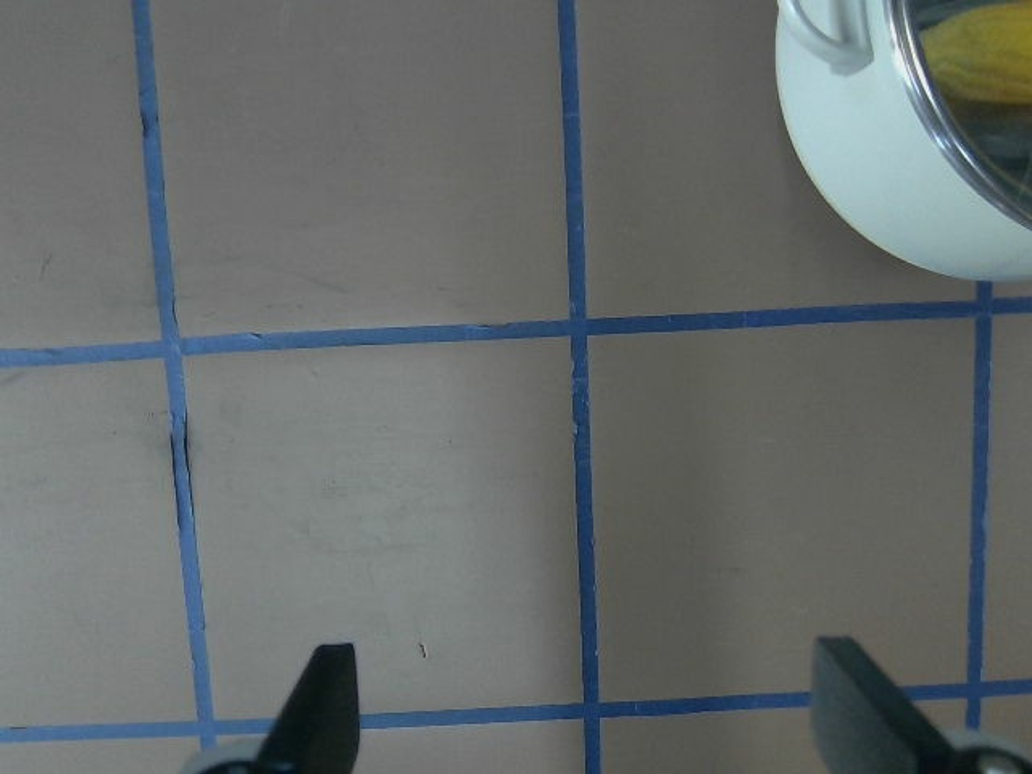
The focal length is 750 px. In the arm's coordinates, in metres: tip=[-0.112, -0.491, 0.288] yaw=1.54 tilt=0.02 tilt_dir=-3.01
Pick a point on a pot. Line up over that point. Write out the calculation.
Pot: at (923, 168)
Spot straight below the gripper: (542, 441)
Error right in the picture ≈ 0.158 m
Error up in the picture ≈ 0.135 m
Picture right, in the arm's axes = (cos(yaw), sin(yaw)) = (cos(1.54), sin(1.54)) = (0.031, 1.000)
Picture up, in the arm's axes = (-sin(yaw), cos(yaw)) = (-1.000, 0.031)
Move = error right × picture right + error up × picture up = 0.158 × (0.031, 1.000) + 0.135 × (-1.000, 0.031) = (-0.130, 0.162) m
Target = tip + move = (-0.112, -0.491) + (-0.130, 0.162) = (-0.242, -0.329) m
Distance to move = √((-0.130)² + 0.162²) = 0.208 m
Lined up already (within 0.02 m)? 0.208 ≥ 0.02, so no
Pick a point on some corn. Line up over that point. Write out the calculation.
Corn: at (979, 49)
Spot straight below the gripper: (542, 441)
Error right in the picture ≈ 0.198 m
Error up in the picture ≈ 0.194 m
Picture right, in the arm's axes = (cos(yaw), sin(yaw)) = (cos(1.54), sin(1.54)) = (0.031, 1.000)
Picture up, in the arm's axes = (-sin(yaw), cos(yaw)) = (-1.000, 0.031)
Move = error right × picture right + error up × picture up = 0.198 × (0.031, 1.000) + 0.194 × (-1.000, 0.031) = (-0.188, 0.204) m
Target = tip + move = (-0.112, -0.491) + (-0.188, 0.204) = (-0.300, -0.287) m
Distance to move = √((-0.188)² + 0.204²) = 0.277 m
Lined up already (within 0.02 m)? 0.277 ≥ 0.02, so no
